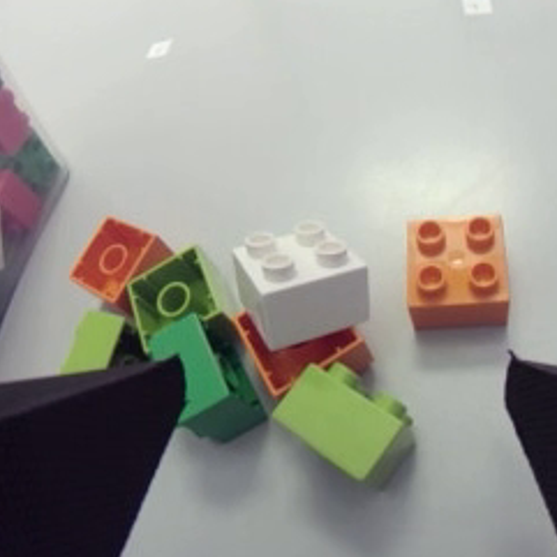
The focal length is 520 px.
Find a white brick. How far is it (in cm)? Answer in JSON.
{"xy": [301, 273], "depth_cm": 14.3}
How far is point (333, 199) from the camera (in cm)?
20.9
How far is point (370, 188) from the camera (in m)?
0.21
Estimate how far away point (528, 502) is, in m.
0.14
